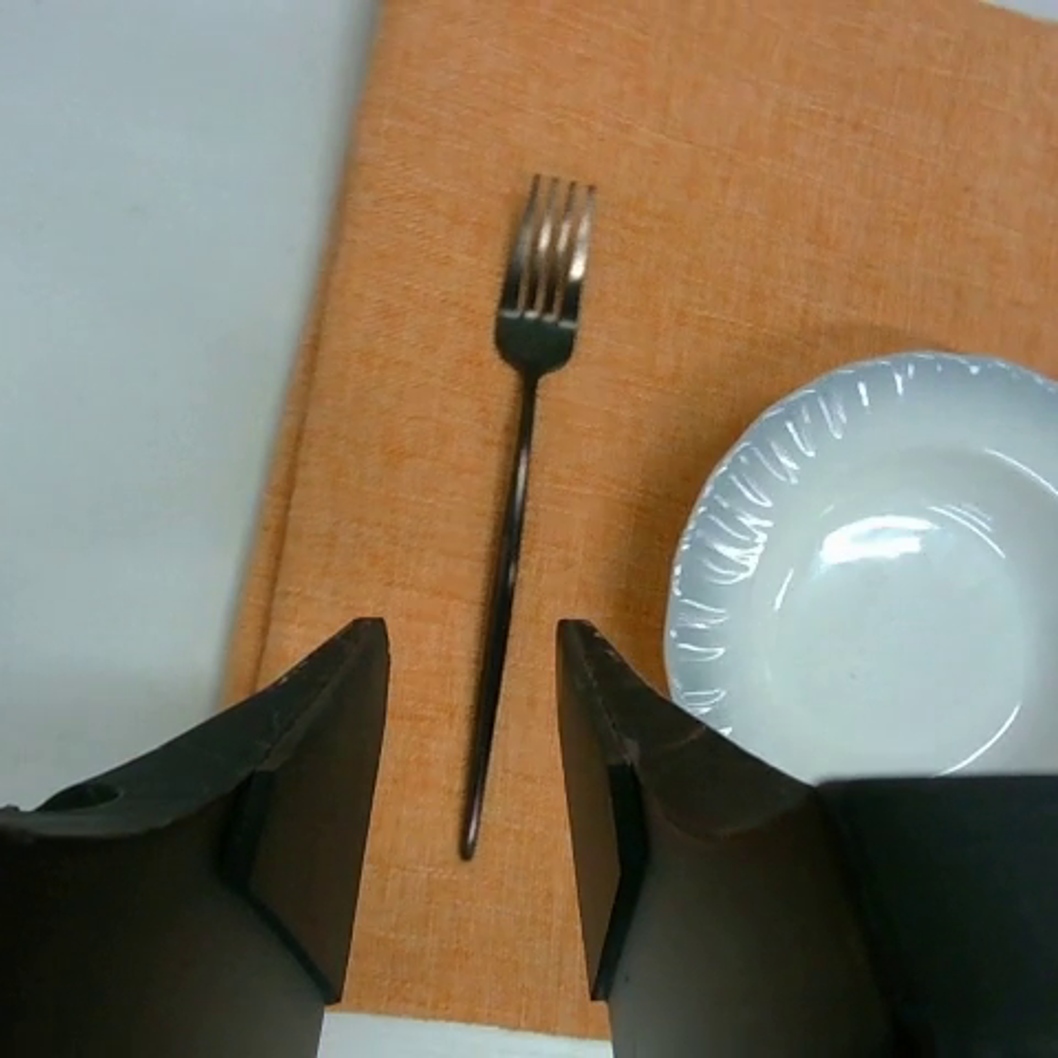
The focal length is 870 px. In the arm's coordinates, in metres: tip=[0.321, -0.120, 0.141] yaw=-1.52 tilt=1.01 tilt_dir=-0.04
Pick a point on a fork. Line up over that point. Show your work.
Fork: pixel (523, 441)
Where the gripper would land: (443, 639)
Error right in the image ≈ 0.025 m
Error up in the image ≈ 0.063 m
Image right, in the arm's axes = (cos(yaw), sin(yaw)) = (cos(-1.52), sin(-1.52)) = (0.051, -0.999)
Image up, in the arm's axes = (-sin(yaw), cos(yaw)) = (0.999, 0.051)
Move = error right × image right + error up × image up = 0.025 × (0.051, -0.999) + 0.063 × (0.999, 0.051) = (0.064, -0.022) m
Goal = tip + move = (0.321, -0.120) + (0.064, -0.022) = (0.385, -0.142) m
Length of the move = √(0.064² + (-0.022)²) = 0.068 m
Already lined up (within 0.02 m)? 0.068 ≥ 0.02, so no
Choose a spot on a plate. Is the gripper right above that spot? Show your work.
Plate: pixel (732, 530)
Where the gripper would land: (443, 639)
Error right in the image ≈ 0.085 m
Error up in the image ≈ 0.032 m
Image right, in the arm's axes = (cos(yaw), sin(yaw)) = (cos(-1.52), sin(-1.52)) = (0.051, -0.999)
Image up, in the arm's axes = (-sin(yaw), cos(yaw)) = (0.999, 0.051)
Move = error right × image right + error up × image up = 0.085 × (0.051, -0.999) + 0.032 × (0.999, 0.051) = (0.036, -0.083) m
Goal = tip + move = (0.321, -0.120) + (0.036, -0.083) = (0.357, -0.203) m
Length of the move = √(0.036² + (-0.083)²) = 0.090 m
Lined up (within 0.02 m)? 0.090 ≥ 0.02, so no
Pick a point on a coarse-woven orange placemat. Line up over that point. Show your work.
Coarse-woven orange placemat: pixel (799, 199)
Where the gripper would land: (443, 639)
Error right in the image ≈ 0.122 m
Error up in the image ≈ 0.152 m
Image right, in the arm's axes = (cos(yaw), sin(yaw)) = (cos(-1.52), sin(-1.52)) = (0.051, -0.999)
Image up, in the arm's axes = (-sin(yaw), cos(yaw)) = (0.999, 0.051)
Move = error right × image right + error up × image up = 0.122 × (0.051, -0.999) + 0.152 × (0.999, 0.051) = (0.158, -0.114) m
Goal = tip + move = (0.321, -0.120) + (0.158, -0.114) = (0.479, -0.234) m
Length of the move = √(0.158² + (-0.114)²) = 0.195 m
Already lined up (within 0.02 m)? 0.195 ≥ 0.02, so no
